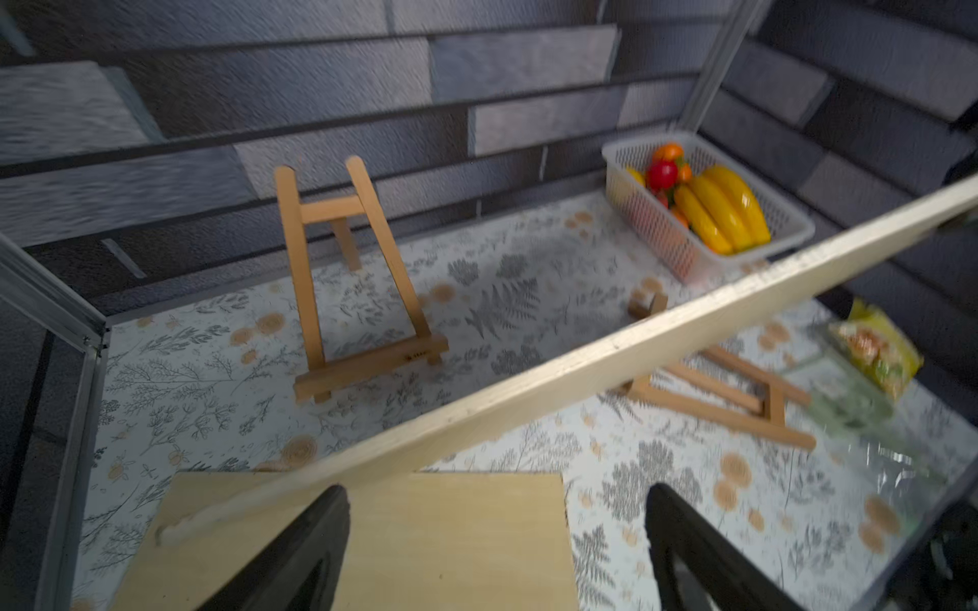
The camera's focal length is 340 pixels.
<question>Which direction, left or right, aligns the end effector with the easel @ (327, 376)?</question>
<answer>left</answer>
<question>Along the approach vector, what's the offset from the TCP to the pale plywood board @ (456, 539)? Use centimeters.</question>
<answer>16</answer>
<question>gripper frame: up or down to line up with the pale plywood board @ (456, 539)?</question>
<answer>down</answer>
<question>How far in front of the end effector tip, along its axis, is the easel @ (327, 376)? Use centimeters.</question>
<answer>28</answer>
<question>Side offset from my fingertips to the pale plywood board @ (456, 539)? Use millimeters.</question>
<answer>left: 41</answer>
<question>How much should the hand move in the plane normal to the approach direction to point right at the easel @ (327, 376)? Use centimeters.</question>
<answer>left: 20 / down: 18</answer>
